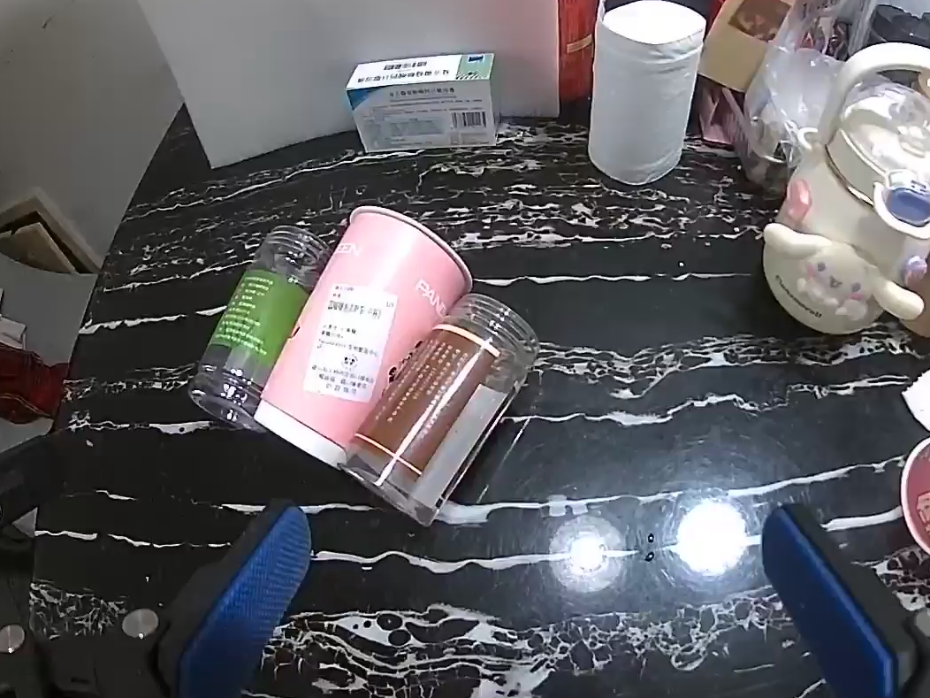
1. Drag the green label at <265, 306> horizontally toward the nearest side edge of the frame. Which of its sides is at the front, right or left?
Left.
2. After rotating the picture a whole turn, is the brown label at <452, 362> on the left or right of the green label at <265, 306>?
Right.
